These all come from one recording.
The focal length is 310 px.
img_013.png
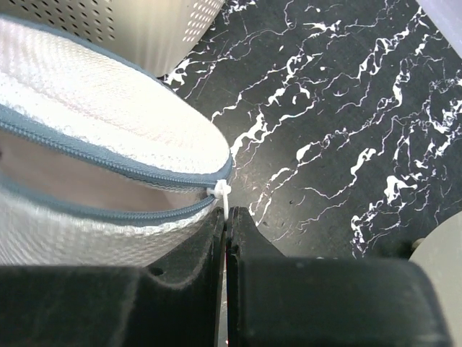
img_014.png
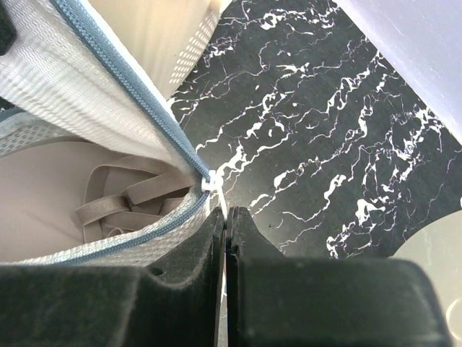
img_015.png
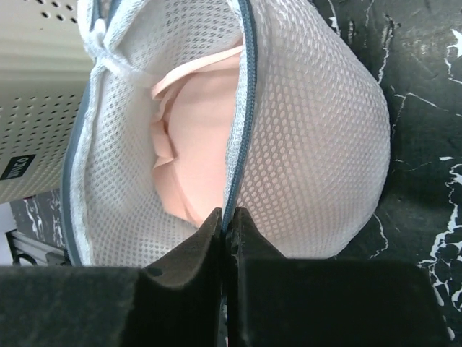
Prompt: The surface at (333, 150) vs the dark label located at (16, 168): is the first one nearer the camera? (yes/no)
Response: yes

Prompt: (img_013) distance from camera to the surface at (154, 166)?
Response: 11.9 cm

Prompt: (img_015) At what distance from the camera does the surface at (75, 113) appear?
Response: 29.1 cm

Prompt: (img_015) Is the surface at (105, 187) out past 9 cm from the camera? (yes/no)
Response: yes

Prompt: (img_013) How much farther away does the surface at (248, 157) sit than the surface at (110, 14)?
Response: 10.2 cm

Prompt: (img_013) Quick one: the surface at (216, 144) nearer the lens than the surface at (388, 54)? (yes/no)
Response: yes

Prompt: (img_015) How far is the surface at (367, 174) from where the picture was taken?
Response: 16.5 cm

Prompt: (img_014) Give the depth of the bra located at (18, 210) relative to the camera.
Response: 22.2 cm

